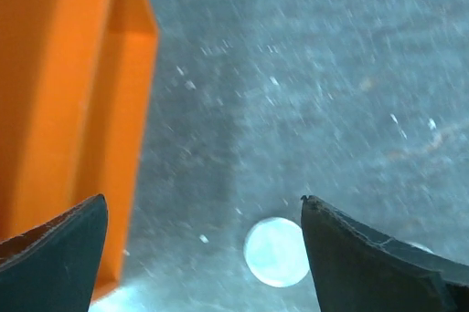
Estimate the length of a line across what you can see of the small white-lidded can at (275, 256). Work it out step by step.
Real size ~ 6.9 cm
Opposite edges: (268, 219), (282, 286)
Apparent size = sqrt((282 - 268)**2 + (286 - 219)**2) = 68 px
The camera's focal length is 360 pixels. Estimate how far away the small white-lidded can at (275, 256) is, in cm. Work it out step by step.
Distance from the camera = focal length * real size / apparent size = 360 * 6.9 / 68 = 36.5 cm
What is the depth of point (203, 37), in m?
0.49
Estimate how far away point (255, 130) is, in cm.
46.2
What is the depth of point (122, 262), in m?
0.44
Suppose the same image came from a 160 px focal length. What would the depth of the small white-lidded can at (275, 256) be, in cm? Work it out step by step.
Distance from the camera = focal length * real size / apparent size = 160 * 6.9 / 68 = 16.2 cm
